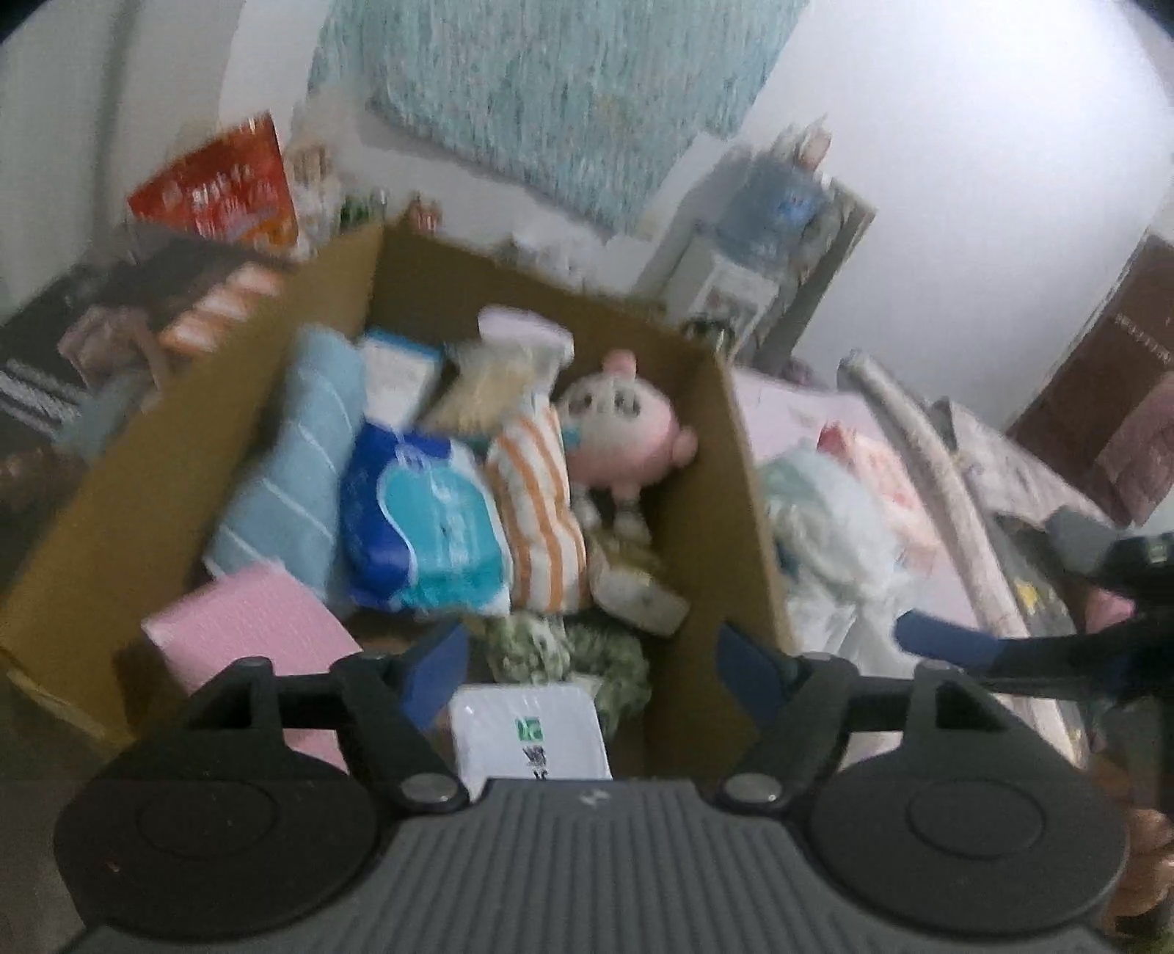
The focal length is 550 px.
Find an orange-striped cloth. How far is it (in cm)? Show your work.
Position in the image: (527, 459)
Edge pixels: (516, 417), (556, 613)
Span in the image = √((556 - 516)² + (613 - 417)²) = 200 px
Physical span ≈ 11.4 cm
Distance from the camera = focal length × physical span / span in the image = 550 × 11.4 / 200 = 31.4 cm
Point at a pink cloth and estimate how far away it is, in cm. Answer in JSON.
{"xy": [258, 610], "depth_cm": 18.7}
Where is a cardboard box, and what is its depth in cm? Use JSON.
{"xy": [124, 548], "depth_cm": 14.4}
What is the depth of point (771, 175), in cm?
139.9
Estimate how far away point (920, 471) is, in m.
0.66
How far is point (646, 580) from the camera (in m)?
0.28
